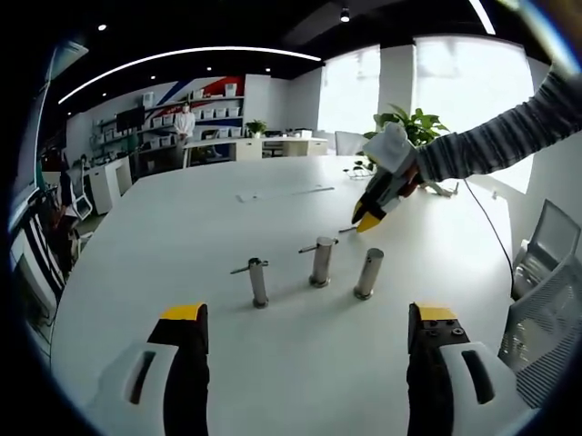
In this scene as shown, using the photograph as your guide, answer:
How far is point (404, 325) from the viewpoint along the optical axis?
176 millimetres

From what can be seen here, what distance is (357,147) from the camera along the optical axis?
67.92 inches

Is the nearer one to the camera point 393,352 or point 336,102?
point 393,352

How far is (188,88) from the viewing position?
143.23 inches

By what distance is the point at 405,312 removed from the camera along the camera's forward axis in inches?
7.64

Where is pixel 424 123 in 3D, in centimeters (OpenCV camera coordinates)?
(51.9, -41.8, 62.3)

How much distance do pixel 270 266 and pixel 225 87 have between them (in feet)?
18.026

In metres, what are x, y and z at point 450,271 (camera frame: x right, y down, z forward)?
(0.260, 0.087, 0.257)

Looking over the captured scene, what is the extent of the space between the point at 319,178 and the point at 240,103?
501.9cm

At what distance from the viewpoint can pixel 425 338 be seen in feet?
0.207

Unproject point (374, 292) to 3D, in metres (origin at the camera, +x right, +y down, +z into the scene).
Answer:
(0.093, 0.092, 0.227)

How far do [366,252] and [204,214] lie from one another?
0.344 meters

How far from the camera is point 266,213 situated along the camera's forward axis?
41.1 centimetres

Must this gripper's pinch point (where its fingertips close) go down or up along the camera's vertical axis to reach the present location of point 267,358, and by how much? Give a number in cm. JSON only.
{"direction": "down", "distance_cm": 6.8}

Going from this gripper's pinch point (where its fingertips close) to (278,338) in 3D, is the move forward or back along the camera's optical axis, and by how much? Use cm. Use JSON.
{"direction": "forward", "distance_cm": 5.0}

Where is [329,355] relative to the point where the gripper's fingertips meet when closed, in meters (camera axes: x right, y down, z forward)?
(0.022, 0.069, 0.035)

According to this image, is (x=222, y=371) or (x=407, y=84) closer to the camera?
(x=222, y=371)

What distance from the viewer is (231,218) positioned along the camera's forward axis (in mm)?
385

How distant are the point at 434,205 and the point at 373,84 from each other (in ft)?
10.314

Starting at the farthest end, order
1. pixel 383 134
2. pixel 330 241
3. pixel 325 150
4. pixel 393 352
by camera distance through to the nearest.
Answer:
pixel 325 150
pixel 383 134
pixel 330 241
pixel 393 352

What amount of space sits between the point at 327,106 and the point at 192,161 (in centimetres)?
327.0

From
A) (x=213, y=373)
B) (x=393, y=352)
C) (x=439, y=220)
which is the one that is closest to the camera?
(x=213, y=373)

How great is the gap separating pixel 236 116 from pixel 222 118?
39.2 centimetres

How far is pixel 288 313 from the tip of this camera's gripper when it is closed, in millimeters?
92

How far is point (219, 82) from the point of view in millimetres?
3918

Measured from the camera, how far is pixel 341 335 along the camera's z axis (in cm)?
17.1
